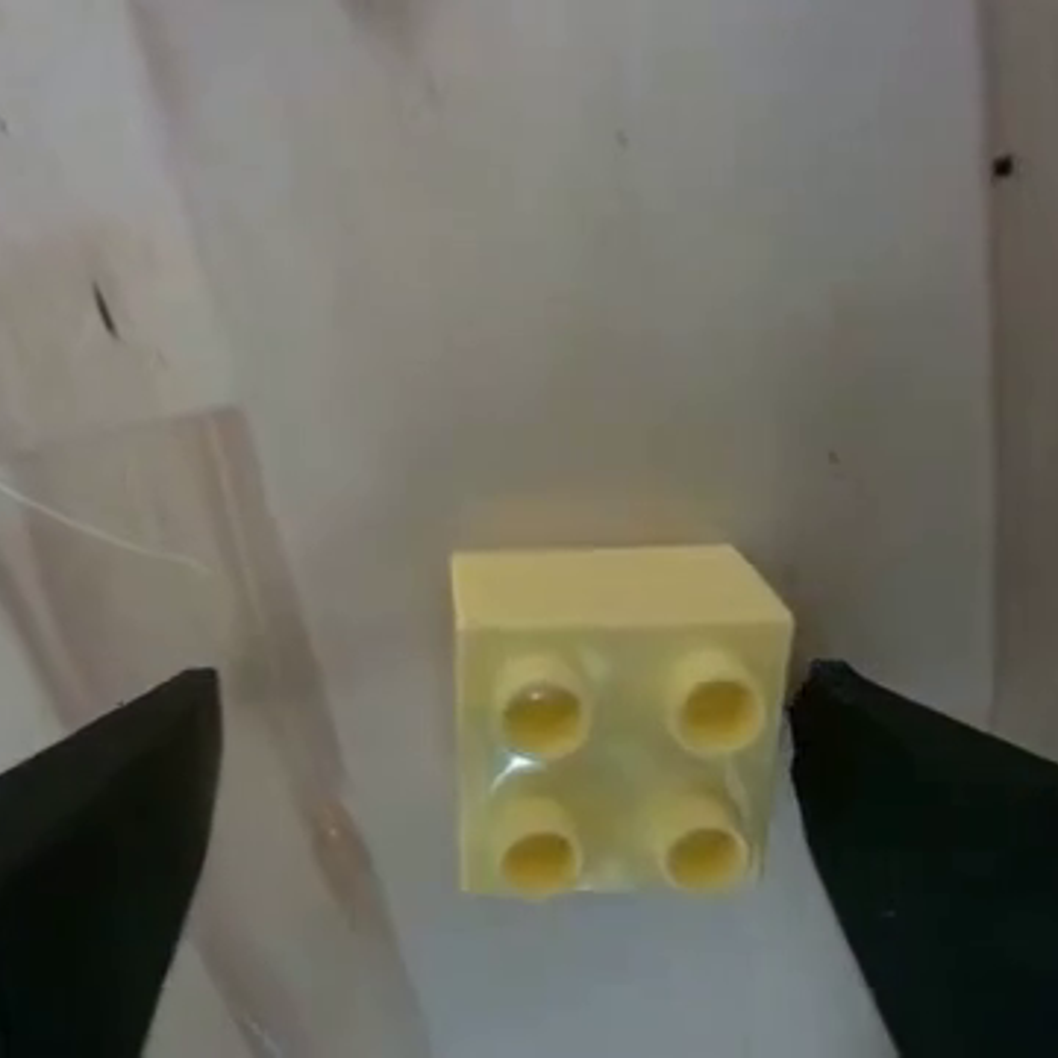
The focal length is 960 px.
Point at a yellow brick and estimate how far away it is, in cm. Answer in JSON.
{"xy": [621, 715], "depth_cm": 9.4}
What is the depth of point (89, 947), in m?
0.074
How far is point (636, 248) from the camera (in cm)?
9.6
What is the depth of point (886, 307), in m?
0.098
